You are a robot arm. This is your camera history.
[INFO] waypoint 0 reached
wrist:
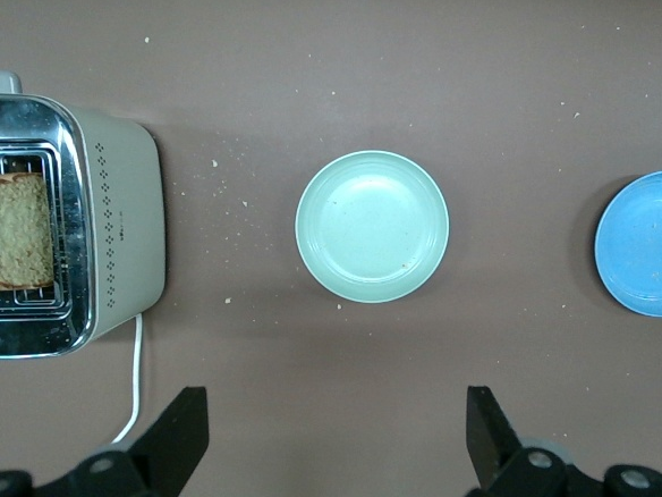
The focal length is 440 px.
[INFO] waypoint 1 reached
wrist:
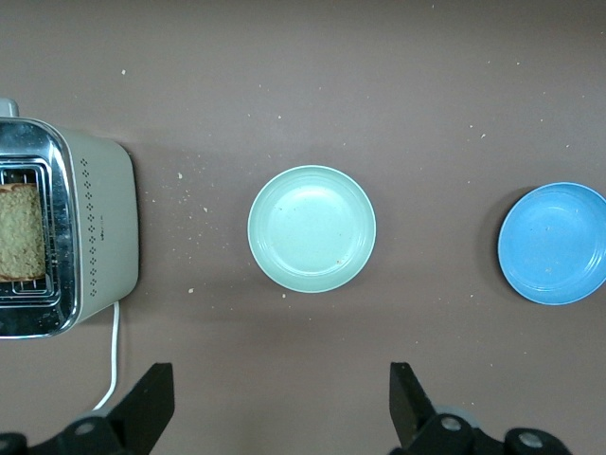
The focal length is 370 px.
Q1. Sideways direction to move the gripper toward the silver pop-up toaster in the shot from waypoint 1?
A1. left

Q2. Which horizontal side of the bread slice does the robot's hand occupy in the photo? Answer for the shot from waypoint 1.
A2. right

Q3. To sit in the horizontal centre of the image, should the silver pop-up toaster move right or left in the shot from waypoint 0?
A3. right

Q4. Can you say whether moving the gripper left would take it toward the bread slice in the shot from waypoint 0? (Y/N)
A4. Y.

